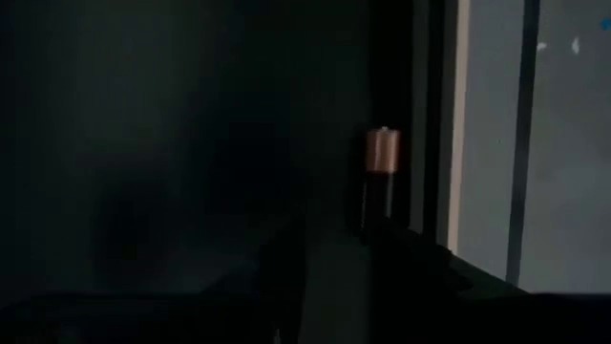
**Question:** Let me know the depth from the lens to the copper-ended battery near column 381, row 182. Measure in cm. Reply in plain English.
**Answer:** The distance from the camera to the copper-ended battery near column 381, row 182 is 12.4 centimetres.

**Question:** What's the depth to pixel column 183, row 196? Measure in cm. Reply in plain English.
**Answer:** Pixel column 183, row 196 sits 12.0 centimetres from the camera.

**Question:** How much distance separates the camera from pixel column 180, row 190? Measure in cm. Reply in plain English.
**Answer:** Relative to the camera, pixel column 180, row 190 sits at a depth of 11.9 centimetres.

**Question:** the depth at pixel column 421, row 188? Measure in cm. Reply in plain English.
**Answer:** Pixel column 421, row 188 appears at a camera distance of 11.8 centimetres.

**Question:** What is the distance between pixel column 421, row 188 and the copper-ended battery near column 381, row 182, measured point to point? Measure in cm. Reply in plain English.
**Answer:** The distance of pixel column 421, row 188 from the copper-ended battery near column 381, row 182 is about 1.5 centimetres.

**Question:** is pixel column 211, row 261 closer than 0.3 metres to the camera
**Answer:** yes

